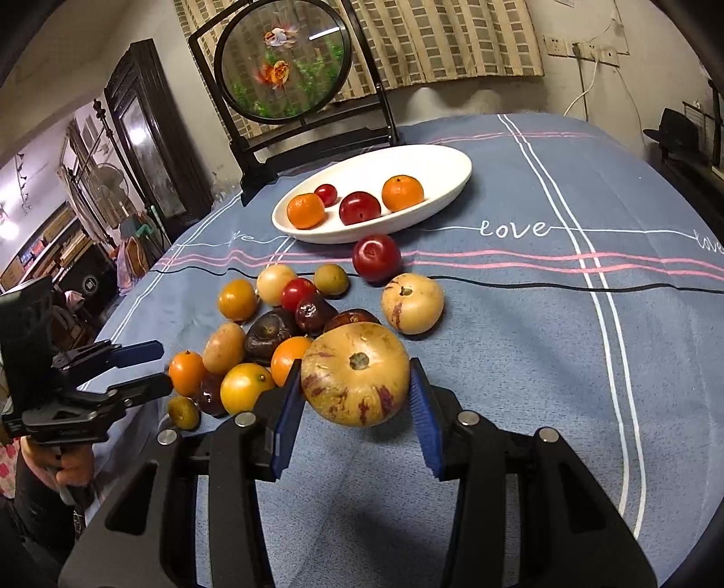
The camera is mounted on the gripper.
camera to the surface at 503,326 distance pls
155 mm.
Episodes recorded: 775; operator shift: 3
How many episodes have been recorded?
A total of 775 episodes have been recorded.
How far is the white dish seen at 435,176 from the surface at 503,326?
240 mm.
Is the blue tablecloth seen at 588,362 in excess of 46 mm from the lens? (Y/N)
Y.
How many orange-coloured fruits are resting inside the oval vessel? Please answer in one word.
Two
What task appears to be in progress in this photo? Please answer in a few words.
Picking up and sorting fruit
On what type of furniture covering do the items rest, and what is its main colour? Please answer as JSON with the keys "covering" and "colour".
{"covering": "tablecloth", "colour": "blue"}
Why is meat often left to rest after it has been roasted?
Resting allows the juices to redistribute, so that the meat stays moist when it is carved.
